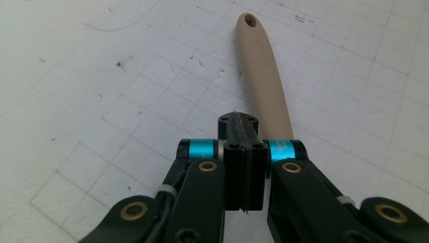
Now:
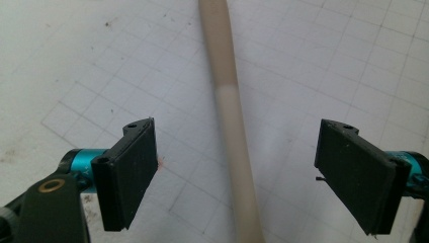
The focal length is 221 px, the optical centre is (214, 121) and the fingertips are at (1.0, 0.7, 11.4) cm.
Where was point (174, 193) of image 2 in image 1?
out of view
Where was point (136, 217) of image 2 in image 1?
out of view
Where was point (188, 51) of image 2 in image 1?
[224, 107]
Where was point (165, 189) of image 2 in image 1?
out of view
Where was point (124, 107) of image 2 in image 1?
[146, 184]
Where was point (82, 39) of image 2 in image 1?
[87, 83]
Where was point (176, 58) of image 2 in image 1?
[209, 116]
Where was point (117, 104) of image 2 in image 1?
[136, 179]
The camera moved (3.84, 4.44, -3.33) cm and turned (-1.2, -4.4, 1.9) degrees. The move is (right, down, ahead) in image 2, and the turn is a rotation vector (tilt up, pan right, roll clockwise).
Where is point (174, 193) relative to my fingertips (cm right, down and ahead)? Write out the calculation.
In image 1: out of view, so can't triangulate
Depth by eye ≈ 13.7 cm
Right of the camera = (x − centre x) × depth / focal length = (174 − 214) × 13.7 / 221 = -2.5 cm
Down from the camera = (y − centre y) × depth / focal length = (193 − 121) × 13.7 / 221 = 4.5 cm
From the fingertips = (right, down, depth) − fingertips = (-2.5, 4.5, 13.7) − (1.0, 0.7, 11.4) = (-3.5, 3.8, 2.3) cm
Between the fingers? no
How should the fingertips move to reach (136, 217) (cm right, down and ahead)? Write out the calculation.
In image 1: out of view, so can't triangulate
Depth by eye ≈ 13.3 cm
Right of the camera = (x − centre x) × depth / focal length = (136 − 214) × 13.3 / 221 = -4.7 cm
Down from the camera = (y − centre y) × depth / focal length = (217 − 121) × 13.3 / 221 = 5.8 cm
From the fingertips = (right, down, depth) − fingertips = (-4.7, 5.8, 13.3) − (1.0, 0.7, 11.4) = (-5.7, 5.1, 1.9) cm
Between the fingers? no
